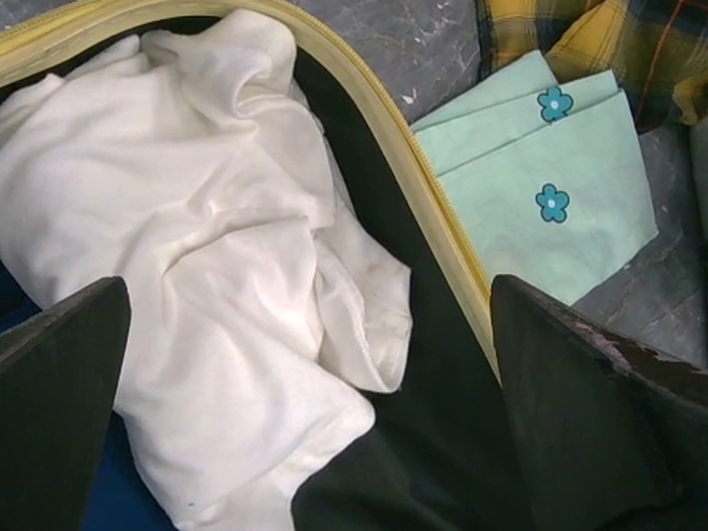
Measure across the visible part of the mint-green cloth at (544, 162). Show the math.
Physical size ≈ 15.6 cm
Opposite edges: (498, 72), (605, 279)
Apparent size = √((605 − 498)² + (279 − 72)²) = 233 px
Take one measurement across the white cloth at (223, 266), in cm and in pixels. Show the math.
Physical size ≈ 20.5 cm
Opposite edges: (88, 63), (344, 447)
Apparent size = √((344 − 88)² + (447 − 63)²) = 462 px
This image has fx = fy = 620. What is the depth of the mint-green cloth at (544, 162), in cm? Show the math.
Depth = focal length × physical size / apparent size = 620 × 15.6 / 233 = 41.5 cm
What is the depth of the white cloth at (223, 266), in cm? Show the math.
Depth = focal length × physical size / apparent size = 620 × 20.5 / 462 = 27.5 cm
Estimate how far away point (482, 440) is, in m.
0.312
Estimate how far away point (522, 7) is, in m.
0.427
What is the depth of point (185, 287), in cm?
26.4
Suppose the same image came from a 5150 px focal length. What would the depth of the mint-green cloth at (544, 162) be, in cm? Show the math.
Depth = focal length × physical size / apparent size = 5150 × 15.6 / 233 = 344.8 cm
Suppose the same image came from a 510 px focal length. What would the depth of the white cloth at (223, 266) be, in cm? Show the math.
Depth = focal length × physical size / apparent size = 510 × 20.5 / 462 = 22.6 cm
